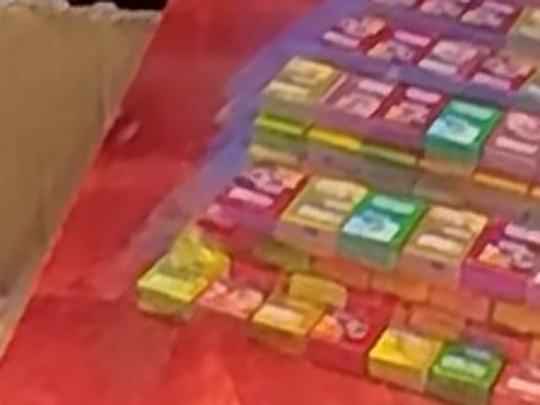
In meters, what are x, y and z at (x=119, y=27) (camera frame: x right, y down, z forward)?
(-0.072, -0.084, 0.709)

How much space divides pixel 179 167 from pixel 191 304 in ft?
0.335

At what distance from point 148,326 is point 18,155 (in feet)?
1.241

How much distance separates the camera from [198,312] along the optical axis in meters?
0.398

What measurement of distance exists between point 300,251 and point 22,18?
37.5 centimetres

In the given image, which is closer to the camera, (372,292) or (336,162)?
(372,292)

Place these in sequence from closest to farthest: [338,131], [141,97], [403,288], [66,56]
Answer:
[403,288] → [338,131] → [141,97] → [66,56]

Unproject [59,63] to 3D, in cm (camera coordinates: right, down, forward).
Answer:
(-10.3, -6.9, 73.4)

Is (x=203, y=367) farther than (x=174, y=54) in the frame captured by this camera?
No

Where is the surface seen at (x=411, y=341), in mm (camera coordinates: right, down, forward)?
(37, 37, 384)

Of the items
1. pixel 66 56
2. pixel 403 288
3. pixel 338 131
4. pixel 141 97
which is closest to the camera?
pixel 403 288

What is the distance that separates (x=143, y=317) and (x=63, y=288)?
26mm

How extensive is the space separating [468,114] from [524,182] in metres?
0.029

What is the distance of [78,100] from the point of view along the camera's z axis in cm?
74.0

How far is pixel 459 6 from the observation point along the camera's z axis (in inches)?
19.72

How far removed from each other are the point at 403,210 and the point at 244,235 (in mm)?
43

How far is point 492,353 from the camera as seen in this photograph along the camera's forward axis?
37.9 cm

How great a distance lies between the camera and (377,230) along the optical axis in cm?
38.4

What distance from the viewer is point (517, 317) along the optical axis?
37.3cm

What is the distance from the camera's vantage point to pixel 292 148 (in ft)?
1.427

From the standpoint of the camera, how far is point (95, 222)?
0.457m

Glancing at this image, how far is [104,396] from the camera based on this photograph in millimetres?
372
